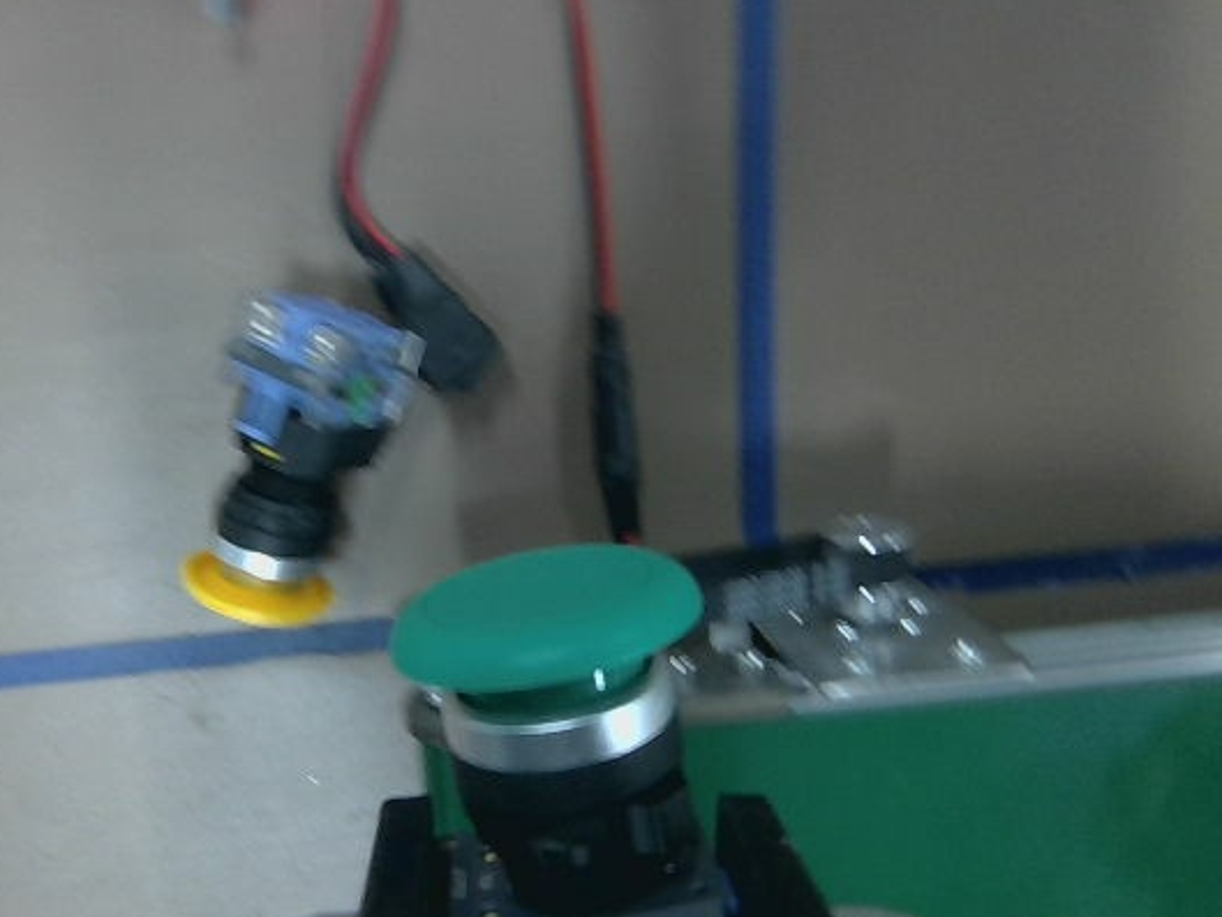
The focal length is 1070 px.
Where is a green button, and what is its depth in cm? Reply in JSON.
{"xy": [553, 615], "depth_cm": 12.3}
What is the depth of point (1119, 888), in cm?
24.5
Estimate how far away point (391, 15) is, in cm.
26.0
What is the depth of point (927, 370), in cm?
28.8
